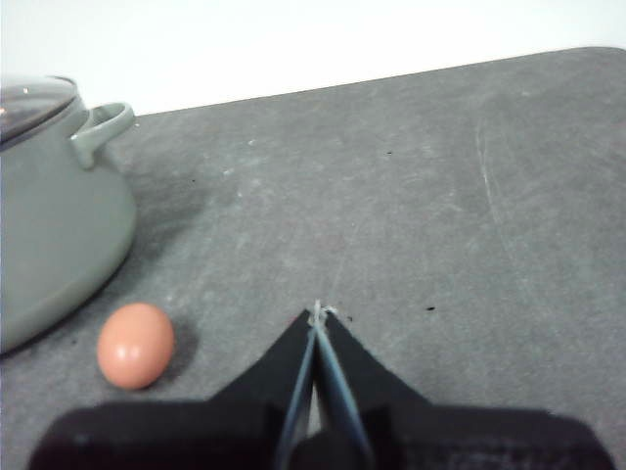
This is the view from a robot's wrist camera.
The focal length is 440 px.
> find the forward offset of the egg at (x=135, y=345) from the fingertips along the approach axis
Give it in inches. Digits only.
3.9
> find the forward offset of the pot at (x=59, y=225) from the fingertips along the approach axis
Give it in inches. Digits only.
6.5
> Do I correct left or right to get aligned with the egg at (x=135, y=345)?
left
> Is the gripper more to the left than the pot at (x=59, y=225) is?
no
